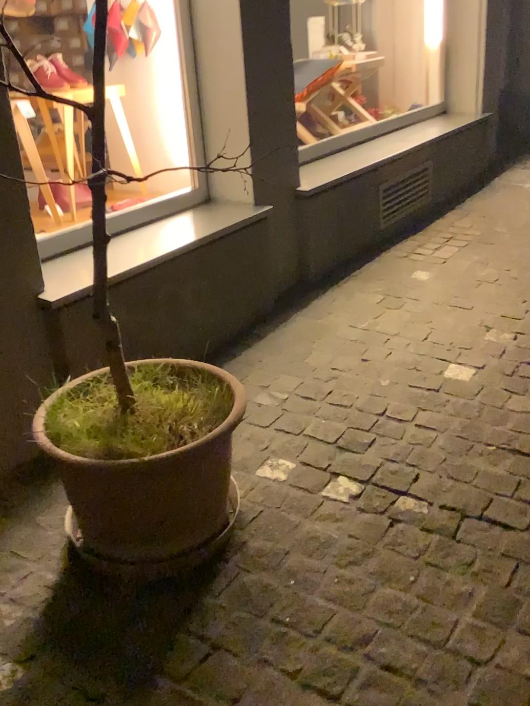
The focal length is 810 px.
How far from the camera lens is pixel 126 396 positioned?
1951 millimetres

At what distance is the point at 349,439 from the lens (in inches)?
94.9

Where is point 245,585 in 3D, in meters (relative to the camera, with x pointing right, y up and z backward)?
(-0.04, -0.52, -1.89)

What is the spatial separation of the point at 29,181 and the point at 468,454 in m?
1.77

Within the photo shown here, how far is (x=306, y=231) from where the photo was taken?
346 cm

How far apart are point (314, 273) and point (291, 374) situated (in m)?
0.88

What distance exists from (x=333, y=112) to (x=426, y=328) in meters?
1.82

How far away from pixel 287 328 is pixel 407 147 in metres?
1.63

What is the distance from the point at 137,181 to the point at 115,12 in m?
0.68

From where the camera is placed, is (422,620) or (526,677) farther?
(422,620)

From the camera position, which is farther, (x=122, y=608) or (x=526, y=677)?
(x=122, y=608)

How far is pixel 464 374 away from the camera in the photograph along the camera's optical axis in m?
2.72

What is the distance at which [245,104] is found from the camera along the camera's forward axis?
3030 mm

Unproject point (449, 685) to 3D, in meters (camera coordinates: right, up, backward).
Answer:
(0.36, -0.64, -1.61)

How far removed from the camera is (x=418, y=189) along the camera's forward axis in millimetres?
4307

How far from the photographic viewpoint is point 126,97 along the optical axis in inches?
130

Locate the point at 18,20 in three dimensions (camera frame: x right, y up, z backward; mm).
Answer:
(-897, 1210, -2925)

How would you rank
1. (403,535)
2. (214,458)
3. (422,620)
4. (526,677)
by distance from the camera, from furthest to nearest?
(403,535), (214,458), (422,620), (526,677)

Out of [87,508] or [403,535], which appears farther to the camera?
[403,535]

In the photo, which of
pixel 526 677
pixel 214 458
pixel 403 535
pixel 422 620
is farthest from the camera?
pixel 403 535

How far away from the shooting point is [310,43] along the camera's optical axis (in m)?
4.44

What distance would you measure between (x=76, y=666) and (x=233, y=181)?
6.51ft

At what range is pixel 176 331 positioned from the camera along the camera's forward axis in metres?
2.79
